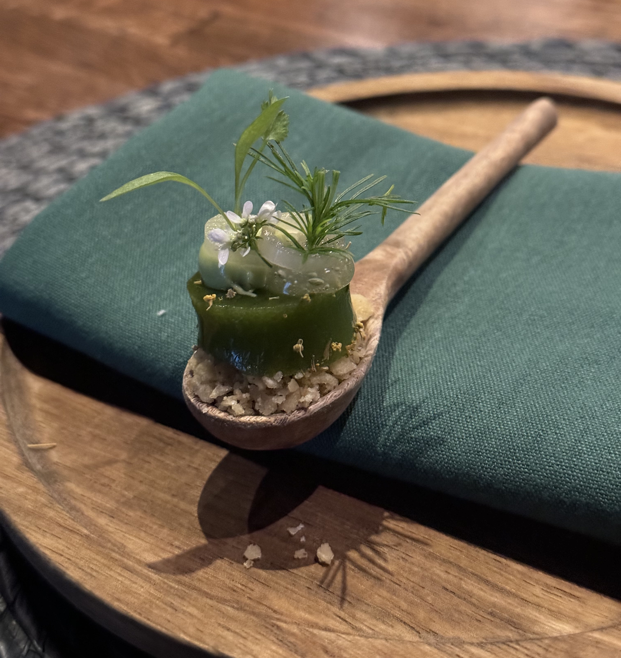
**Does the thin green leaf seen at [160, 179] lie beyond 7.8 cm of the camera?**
yep

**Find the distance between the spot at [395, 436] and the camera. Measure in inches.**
Its depth is about 7.4 in.

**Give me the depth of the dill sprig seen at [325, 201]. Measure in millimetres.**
About 173 mm.

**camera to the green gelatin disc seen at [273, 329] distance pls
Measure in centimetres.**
Roughly 17.3 cm from the viewpoint.

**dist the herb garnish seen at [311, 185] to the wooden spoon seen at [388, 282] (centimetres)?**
The distance is about 4.2 cm.

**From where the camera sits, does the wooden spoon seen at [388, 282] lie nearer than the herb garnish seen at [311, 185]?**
nope

